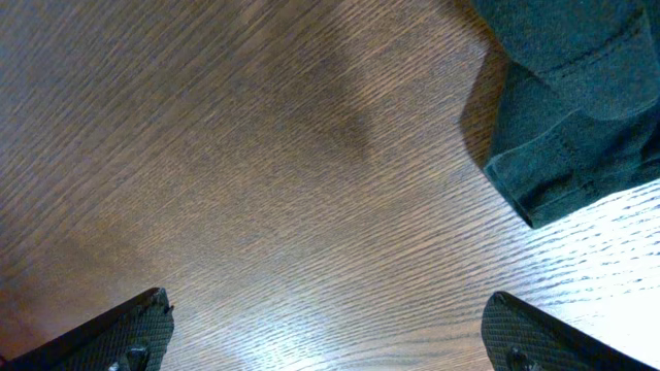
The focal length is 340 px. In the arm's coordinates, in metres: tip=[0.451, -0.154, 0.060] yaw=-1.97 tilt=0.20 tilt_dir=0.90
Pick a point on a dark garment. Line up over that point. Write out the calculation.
Dark garment: at (575, 144)
Going straight down, the gripper lands at: (354, 208)
Gap right in the picture ≈ 0.081 m
Gap up in the picture ≈ 0.036 m
Picture right, in the arm's axes = (cos(yaw), sin(yaw)) = (cos(-1.97), sin(-1.97)) = (-0.389, -0.921)
Picture up, in the arm's axes = (-sin(yaw), cos(yaw)) = (0.921, -0.389)
Move = gap right * picture right + gap up * picture up = 0.081 * (-0.389, -0.921) + 0.036 * (0.921, -0.389) = (0.002, -0.089) m
Goal = tip + move = (0.451, -0.154) + (0.002, -0.089) = (0.453, -0.243) m
Length of the move = sqrt(0.002^2 + (-0.089)^2) = 0.089 m
Lined up to begin with (within 0.02 m)? 0.089 >= 0.02, so no
